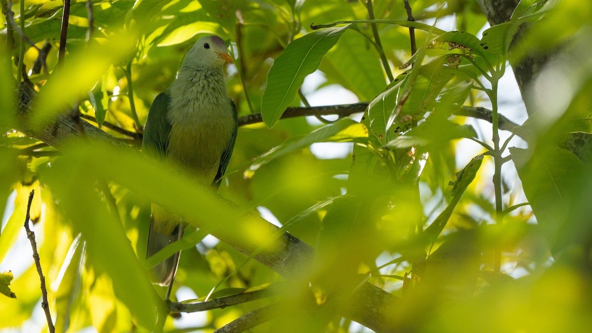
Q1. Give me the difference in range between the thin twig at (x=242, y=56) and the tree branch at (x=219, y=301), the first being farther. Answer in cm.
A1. 22.1 centimetres

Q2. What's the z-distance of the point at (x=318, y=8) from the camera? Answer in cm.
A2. 71.9 centimetres

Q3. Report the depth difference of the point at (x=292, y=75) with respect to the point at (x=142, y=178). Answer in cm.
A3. 16.5 centimetres

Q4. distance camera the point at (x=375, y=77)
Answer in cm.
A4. 69.4 centimetres

